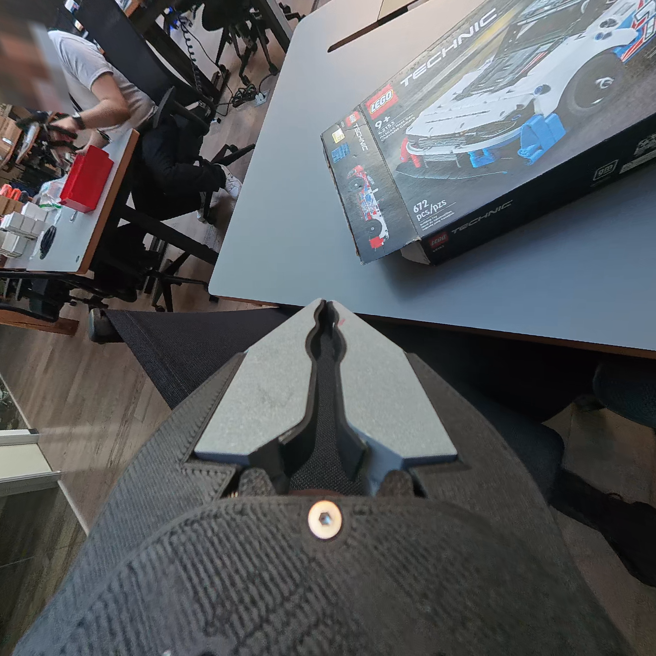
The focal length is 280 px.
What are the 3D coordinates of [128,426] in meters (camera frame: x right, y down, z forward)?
(-1.547, 0.765, 2.136)

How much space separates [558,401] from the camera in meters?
0.384

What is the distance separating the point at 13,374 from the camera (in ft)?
14.235

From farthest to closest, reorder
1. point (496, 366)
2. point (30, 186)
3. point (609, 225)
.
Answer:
point (30, 186)
point (496, 366)
point (609, 225)

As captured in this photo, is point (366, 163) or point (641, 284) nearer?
point (641, 284)

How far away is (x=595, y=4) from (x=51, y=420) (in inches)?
177.69

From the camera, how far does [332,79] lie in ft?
1.898

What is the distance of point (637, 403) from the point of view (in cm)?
30.6

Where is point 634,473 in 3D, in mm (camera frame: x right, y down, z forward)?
(788, 374, 706)

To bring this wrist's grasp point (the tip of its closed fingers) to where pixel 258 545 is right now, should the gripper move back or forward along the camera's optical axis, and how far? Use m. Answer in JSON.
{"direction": "back", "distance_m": 0.106}

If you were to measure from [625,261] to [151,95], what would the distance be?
7.372ft

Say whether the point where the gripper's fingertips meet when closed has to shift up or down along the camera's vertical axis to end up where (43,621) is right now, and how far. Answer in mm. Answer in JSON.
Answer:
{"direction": "down", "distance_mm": 60}

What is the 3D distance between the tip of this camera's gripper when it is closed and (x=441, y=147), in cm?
28.6

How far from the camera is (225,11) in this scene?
77.70 inches

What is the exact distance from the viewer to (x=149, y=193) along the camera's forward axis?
1663 millimetres

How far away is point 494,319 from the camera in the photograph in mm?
305

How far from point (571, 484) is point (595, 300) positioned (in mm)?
758

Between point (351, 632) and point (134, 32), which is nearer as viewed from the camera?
point (351, 632)

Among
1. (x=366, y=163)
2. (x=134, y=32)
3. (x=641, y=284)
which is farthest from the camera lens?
(x=134, y=32)

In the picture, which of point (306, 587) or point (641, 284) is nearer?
point (306, 587)

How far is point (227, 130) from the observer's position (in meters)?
2.473

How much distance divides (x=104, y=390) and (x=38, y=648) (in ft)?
10.601

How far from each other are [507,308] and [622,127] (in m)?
0.169

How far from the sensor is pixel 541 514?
2.13 inches

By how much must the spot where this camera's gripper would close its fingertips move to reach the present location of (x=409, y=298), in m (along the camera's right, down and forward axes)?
(0.108, -0.024, 0.212)

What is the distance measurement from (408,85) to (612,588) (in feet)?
3.872

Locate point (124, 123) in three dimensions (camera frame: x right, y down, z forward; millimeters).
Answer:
(-1115, -1118, 1508)
